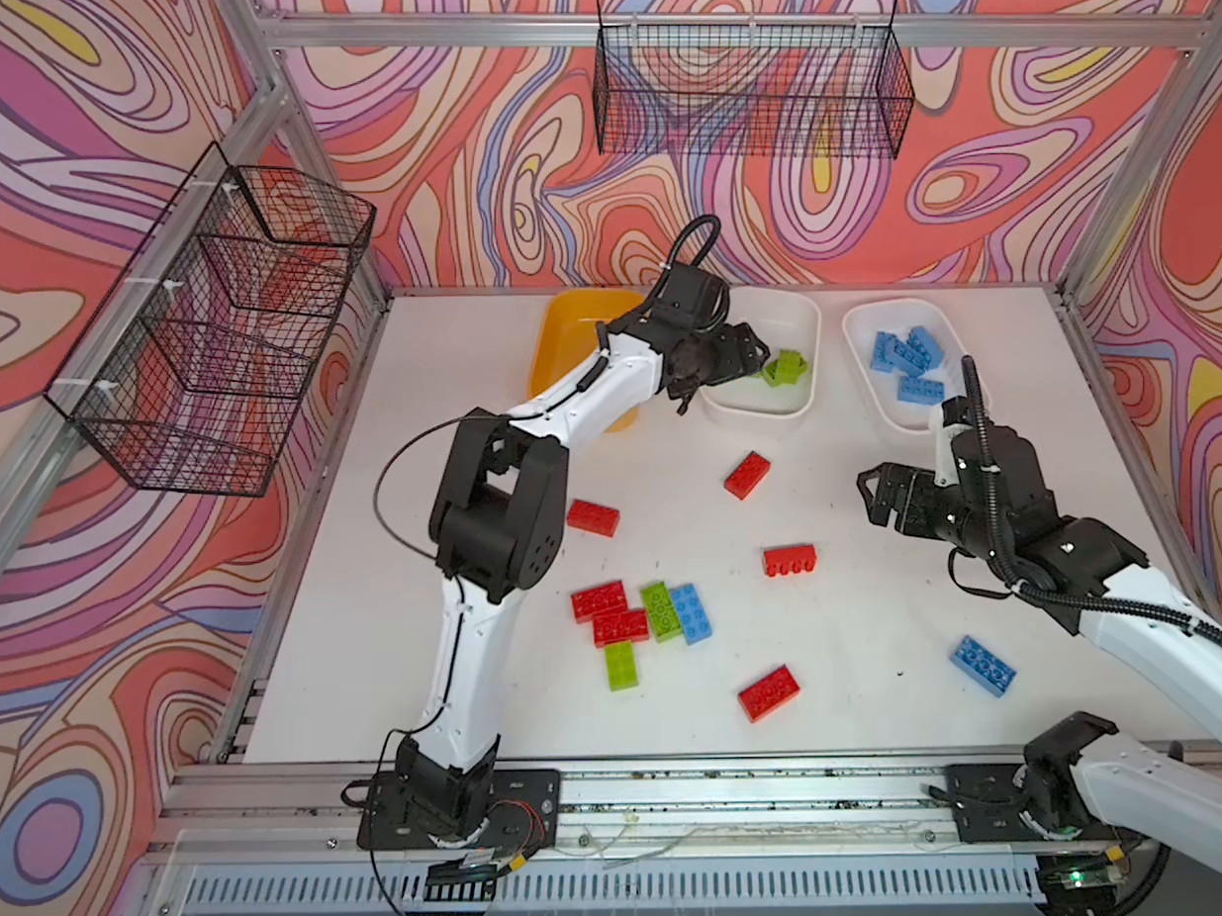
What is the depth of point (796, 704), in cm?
81.5
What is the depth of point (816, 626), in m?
0.88
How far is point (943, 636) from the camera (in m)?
0.86
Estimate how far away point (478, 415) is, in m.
0.58
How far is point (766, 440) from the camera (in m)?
1.03
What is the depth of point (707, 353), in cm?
86.5
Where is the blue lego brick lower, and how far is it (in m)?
(915, 358), 1.116 m
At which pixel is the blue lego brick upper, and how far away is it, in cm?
(888, 352), 111.4 cm
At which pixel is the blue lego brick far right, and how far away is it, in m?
(982, 667), 0.825 m
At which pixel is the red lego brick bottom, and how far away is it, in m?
(774, 691), 0.811 m
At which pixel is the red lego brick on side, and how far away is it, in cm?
(777, 561), 90.0 cm
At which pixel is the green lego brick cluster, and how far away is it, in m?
(664, 617), 0.862 m
